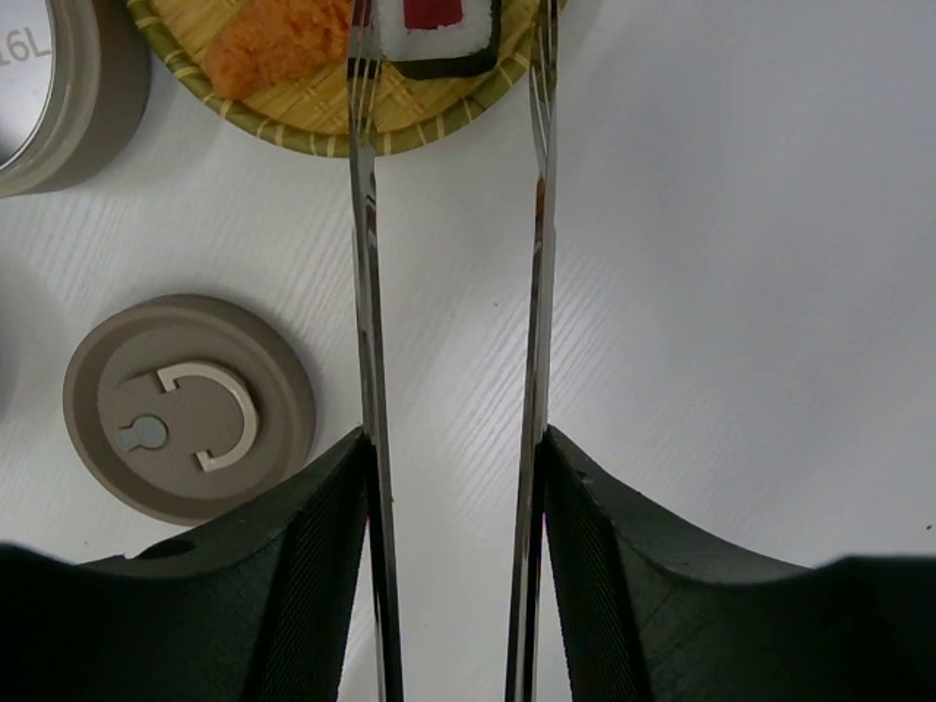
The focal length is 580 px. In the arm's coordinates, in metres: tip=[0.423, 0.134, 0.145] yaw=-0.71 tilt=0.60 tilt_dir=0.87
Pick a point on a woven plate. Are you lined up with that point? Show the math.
Woven plate: at (322, 125)
Where the gripper would land if lowered vertically: (457, 323)
Offset right in the image ≈ -0.055 m
Offset up in the image ≈ 0.087 m
Image right, in the arm's axes = (cos(yaw), sin(yaw)) = (cos(-0.71), sin(-0.71)) = (0.758, -0.652)
Image up, in the arm's axes = (-sin(yaw), cos(yaw)) = (0.652, 0.758)
Move = offset right × image right + offset up × image up = -0.055 × (0.758, -0.652) + 0.087 × (0.652, 0.758) = (0.015, 0.102) m
New position = tip + move = (0.423, 0.134) + (0.015, 0.102) = (0.438, 0.236) m
Length of the move = √(0.015² + 0.102²) = 0.103 m
Lined up (within 0.02 m)? 0.103 ≥ 0.02, so no
